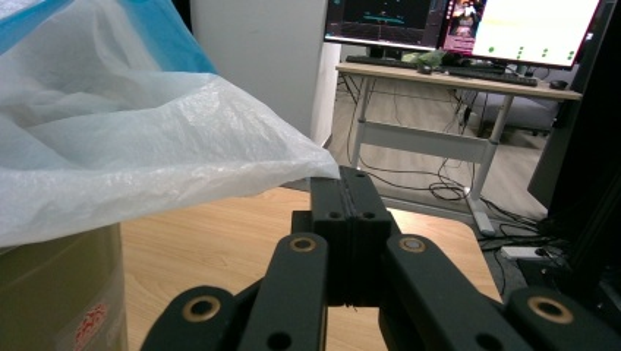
real distance the spot at (327, 32) to the spot at (412, 122) (inches)	79.0
range to the spot at (227, 186) (inches)	4.2
range the spot at (441, 271) to the spot at (227, 186) (inches)	2.8
Euclidean distance the spot at (324, 262) to the spot at (352, 94) (inches)	169.9
larger camera distance the spot at (324, 262) or the spot at (265, 244)	spot at (265, 244)
